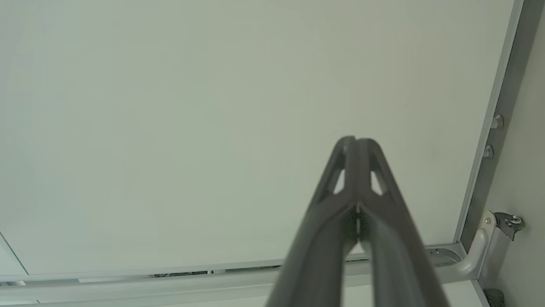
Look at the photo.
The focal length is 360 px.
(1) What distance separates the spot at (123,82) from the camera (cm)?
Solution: Close to 76.2 cm.
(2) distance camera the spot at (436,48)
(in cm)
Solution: It's roughly 70.1 cm from the lens.
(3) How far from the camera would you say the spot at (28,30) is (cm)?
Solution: I'd estimate 71.1 cm.
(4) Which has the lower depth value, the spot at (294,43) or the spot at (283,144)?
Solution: Closer: the spot at (294,43)
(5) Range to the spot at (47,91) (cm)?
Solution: About 77.8 cm.
